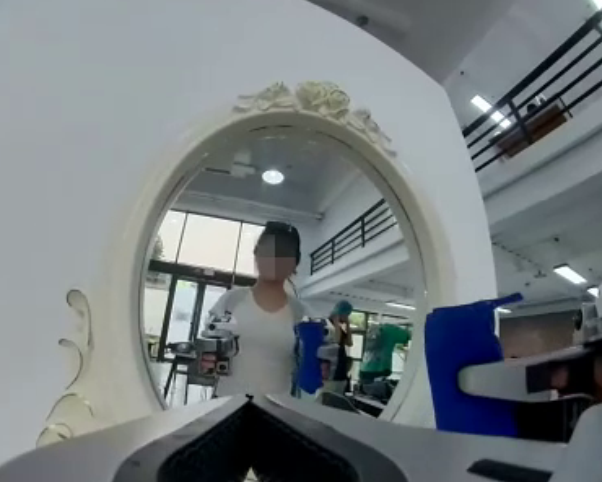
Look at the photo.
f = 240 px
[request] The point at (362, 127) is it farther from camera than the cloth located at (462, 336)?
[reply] Yes.
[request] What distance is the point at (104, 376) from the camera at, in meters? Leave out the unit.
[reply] 0.190
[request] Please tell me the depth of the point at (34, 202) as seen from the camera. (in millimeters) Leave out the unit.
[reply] 231
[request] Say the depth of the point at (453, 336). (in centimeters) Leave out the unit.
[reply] 18.9
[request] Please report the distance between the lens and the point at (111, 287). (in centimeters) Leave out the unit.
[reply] 22.4
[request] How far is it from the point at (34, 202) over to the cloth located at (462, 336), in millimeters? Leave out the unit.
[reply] 538
